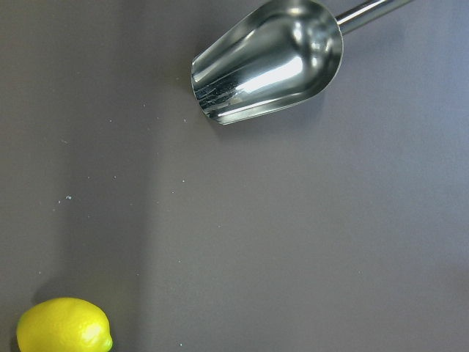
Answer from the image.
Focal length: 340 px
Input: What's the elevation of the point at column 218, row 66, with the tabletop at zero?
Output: It's 2.1 centimetres up.
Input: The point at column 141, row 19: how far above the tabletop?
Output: Its height is 0.0 centimetres.
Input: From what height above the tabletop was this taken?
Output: The camera is at 35.7 centimetres.
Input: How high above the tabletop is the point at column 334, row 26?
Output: It's 4.8 centimetres up.
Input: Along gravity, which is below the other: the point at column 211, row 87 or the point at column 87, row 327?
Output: The point at column 211, row 87 is lower.
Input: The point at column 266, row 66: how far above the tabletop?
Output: Its height is 2.5 centimetres.
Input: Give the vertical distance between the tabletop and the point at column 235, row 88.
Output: It's 1.9 centimetres up.
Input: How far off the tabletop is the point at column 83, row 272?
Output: It's 0.0 centimetres up.
